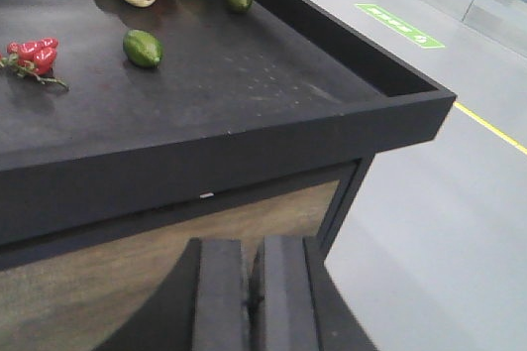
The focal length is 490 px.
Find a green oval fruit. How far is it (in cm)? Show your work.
Location: (142, 49)
Edges: (124, 48), (161, 48)
Size in the image = 161 - 124 = 37 px
Real size ≈ 6.3 cm
Depth = focal length × real size / size in the image = 490 × 6.3 / 37 = 83.4 cm
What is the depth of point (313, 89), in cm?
90.8
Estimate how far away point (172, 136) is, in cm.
55.6
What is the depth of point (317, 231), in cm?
105.7
